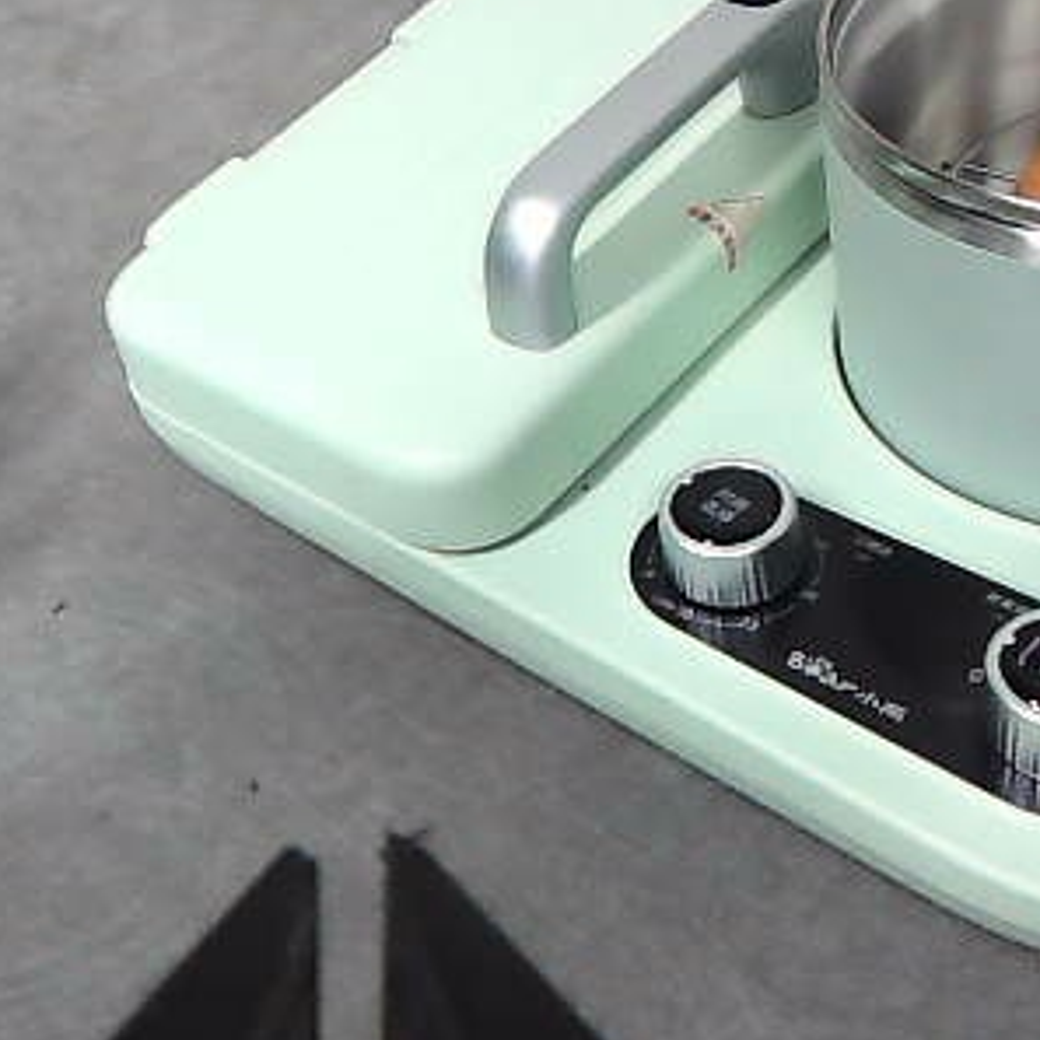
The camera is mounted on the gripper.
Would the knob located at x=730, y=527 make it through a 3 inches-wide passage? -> Yes
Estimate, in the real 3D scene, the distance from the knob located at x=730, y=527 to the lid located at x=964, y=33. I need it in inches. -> roughly 5.2 inches
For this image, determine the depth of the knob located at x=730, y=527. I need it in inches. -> 14.9 inches or so.
